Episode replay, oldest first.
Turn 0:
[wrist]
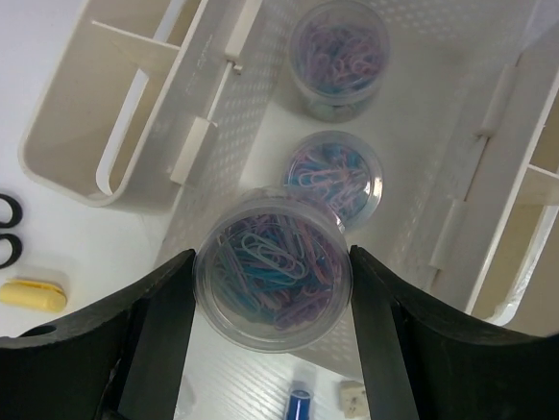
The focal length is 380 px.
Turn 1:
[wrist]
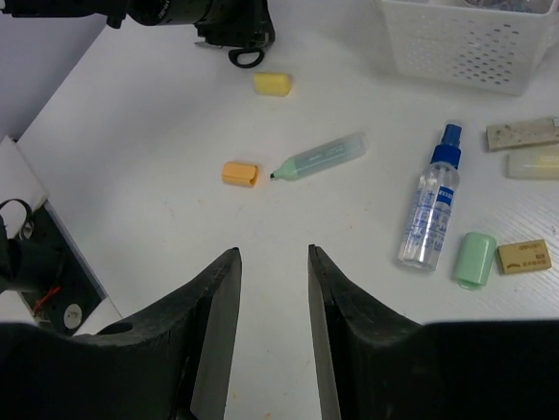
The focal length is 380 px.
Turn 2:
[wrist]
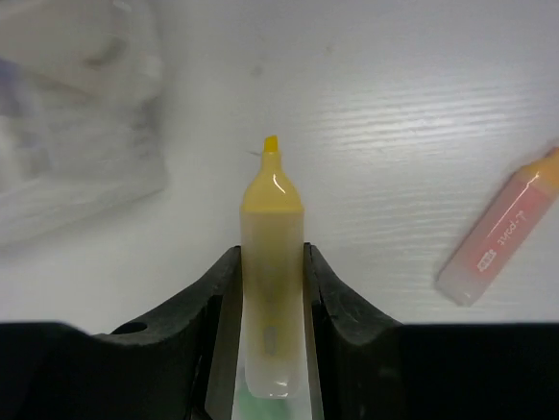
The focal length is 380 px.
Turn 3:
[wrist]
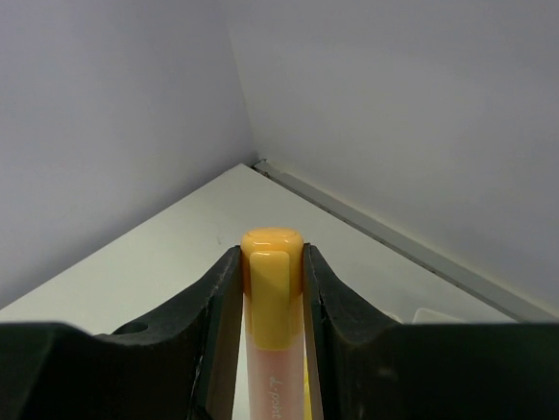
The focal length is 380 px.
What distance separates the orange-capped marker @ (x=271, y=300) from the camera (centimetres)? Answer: 13.2 centimetres
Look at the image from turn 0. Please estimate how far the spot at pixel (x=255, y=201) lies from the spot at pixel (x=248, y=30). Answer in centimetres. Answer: 7.7 centimetres
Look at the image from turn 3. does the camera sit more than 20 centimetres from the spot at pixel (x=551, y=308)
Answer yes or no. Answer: yes
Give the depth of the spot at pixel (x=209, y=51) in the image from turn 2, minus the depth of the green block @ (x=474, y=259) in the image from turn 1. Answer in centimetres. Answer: -4.0 centimetres
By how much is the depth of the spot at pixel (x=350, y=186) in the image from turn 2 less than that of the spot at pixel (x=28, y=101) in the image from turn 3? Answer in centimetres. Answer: 20.5 centimetres
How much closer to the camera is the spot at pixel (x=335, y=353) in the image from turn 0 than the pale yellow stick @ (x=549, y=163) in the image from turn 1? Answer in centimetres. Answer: 11.8 centimetres
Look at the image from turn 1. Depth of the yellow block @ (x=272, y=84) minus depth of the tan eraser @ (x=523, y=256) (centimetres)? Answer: 13.8 centimetres
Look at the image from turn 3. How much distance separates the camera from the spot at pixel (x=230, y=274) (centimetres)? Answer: 11.2 centimetres
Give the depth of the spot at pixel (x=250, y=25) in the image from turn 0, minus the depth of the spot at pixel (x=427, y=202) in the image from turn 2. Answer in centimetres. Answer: -6.4 centimetres
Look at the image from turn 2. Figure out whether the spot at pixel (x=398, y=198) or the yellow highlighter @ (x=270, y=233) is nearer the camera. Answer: the yellow highlighter @ (x=270, y=233)
